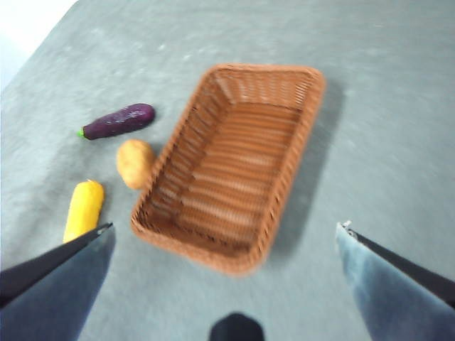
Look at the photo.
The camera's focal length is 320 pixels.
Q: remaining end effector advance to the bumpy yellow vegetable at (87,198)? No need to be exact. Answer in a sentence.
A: Along the gripper's pointing direction, the bumpy yellow vegetable at (87,198) lies ahead of the fingertips by 33 centimetres.
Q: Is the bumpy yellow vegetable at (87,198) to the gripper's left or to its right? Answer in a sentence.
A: In the photo, the bumpy yellow vegetable at (87,198) is found to the left of the gripper.
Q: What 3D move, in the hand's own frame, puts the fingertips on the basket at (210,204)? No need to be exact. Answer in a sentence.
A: The hand-frame displacement from the fingertips to the basket at (210,204) is 3 centimetres left, 14 centimetres down and 29 centimetres forward.
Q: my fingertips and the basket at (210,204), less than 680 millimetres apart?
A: Yep
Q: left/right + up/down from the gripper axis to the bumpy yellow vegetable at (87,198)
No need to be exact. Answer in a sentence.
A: The sideways and vertical offset from the gripper's axis to the bumpy yellow vegetable at (87,198) is 22 centimetres left and 15 centimetres down.
